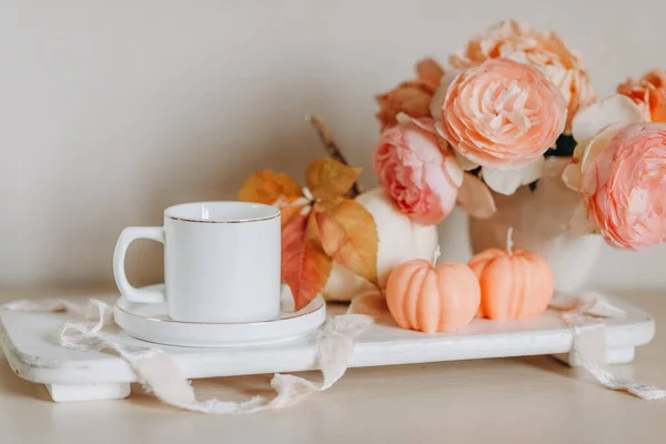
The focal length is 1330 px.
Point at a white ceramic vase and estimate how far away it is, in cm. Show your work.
Position in the image: (543, 228)
Opposite edges: (494, 193), (594, 264)
Apparent size = sqrt((594 - 494)**2 + (264 - 193)**2) = 123 px
Real size ~ 9.3 cm
Depth = focal length * real size / apparent size = 1330 * 9.3 / 123 = 100.6 cm
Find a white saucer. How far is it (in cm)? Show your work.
Position in the image: (215, 332)
Opposite edges: (115, 321), (318, 328)
Apparent size = sqrt((318 - 115)**2 + (328 - 321)**2) = 203 px
Real size ~ 13.0 cm
Depth = focal length * real size / apparent size = 1330 * 13.0 / 203 = 85.2 cm
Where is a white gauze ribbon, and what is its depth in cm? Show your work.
Position in the image: (595, 340)
Opposite edges: (564, 295), (642, 399)
Apparent size = sqrt((642 - 564)**2 + (399 - 295)**2) = 130 px
Real size ~ 8.9 cm
Depth = focal length * real size / apparent size = 1330 * 8.9 / 130 = 91.1 cm
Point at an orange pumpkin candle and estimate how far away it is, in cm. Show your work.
Position in the image: (433, 295)
Opposite edges: (386, 294), (480, 298)
Apparent size = sqrt((480 - 386)**2 + (298 - 294)**2) = 94 px
Real size ~ 6.3 cm
Depth = focal length * real size / apparent size = 1330 * 6.3 / 94 = 89.1 cm
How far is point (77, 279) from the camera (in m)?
1.117
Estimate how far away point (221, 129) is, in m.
1.112
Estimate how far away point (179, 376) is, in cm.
83.4
